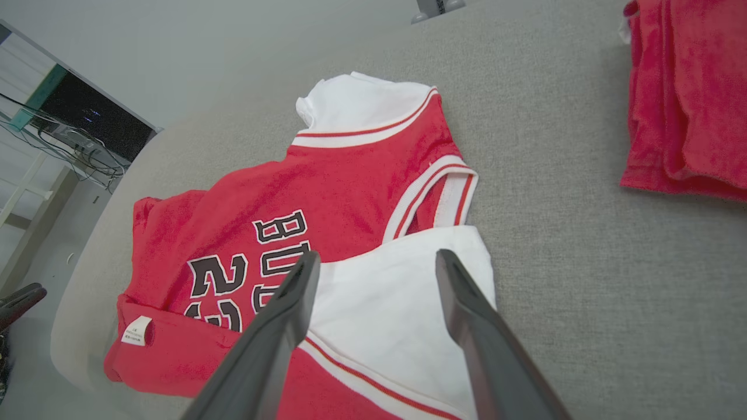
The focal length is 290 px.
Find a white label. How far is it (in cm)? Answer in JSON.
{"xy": [136, 331], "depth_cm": 28.7}
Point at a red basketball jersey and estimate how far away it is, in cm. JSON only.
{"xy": [351, 181], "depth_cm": 24.0}
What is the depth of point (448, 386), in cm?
16.0
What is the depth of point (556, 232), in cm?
16.8
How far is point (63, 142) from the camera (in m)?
1.24
